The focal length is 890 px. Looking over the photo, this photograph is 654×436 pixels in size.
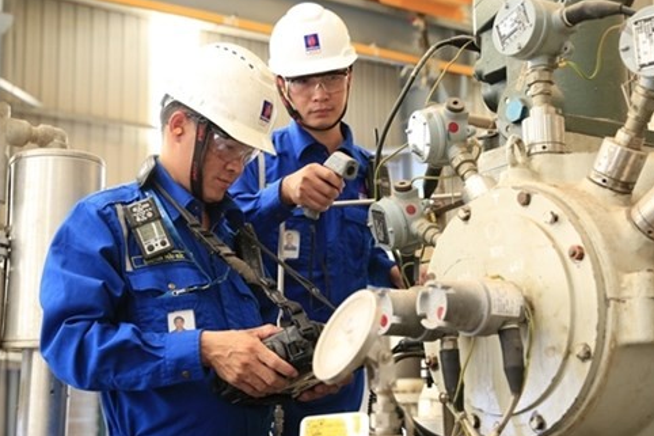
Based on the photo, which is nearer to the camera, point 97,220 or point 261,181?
point 97,220

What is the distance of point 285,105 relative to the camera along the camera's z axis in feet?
6.39

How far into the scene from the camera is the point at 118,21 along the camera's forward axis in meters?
5.66

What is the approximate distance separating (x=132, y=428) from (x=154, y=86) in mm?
4677

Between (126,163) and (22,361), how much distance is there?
3.73 meters

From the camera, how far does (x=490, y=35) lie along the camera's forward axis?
135cm

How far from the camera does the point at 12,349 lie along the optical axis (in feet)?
6.64

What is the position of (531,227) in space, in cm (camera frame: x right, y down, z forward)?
(20, 1, 90)

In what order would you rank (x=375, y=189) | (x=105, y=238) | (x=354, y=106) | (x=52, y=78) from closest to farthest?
1. (x=105, y=238)
2. (x=375, y=189)
3. (x=52, y=78)
4. (x=354, y=106)

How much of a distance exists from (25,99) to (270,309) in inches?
160

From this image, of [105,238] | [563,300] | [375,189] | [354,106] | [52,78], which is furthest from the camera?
[354,106]

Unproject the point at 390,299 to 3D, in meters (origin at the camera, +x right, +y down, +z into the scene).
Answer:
(0.06, 0.08, 0.87)

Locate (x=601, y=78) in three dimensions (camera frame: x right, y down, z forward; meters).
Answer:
(0.37, -0.19, 1.23)

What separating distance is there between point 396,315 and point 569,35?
0.37 meters

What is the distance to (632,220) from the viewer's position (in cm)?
85

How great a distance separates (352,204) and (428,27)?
15.4 ft

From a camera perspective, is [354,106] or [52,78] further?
[354,106]

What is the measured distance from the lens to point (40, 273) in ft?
6.67

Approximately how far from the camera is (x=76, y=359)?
1234mm

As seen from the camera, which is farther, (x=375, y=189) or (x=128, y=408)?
(x=375, y=189)

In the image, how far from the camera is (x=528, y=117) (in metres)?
1.03

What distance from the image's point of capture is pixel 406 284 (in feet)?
5.04

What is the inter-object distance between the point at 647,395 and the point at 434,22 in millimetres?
5392
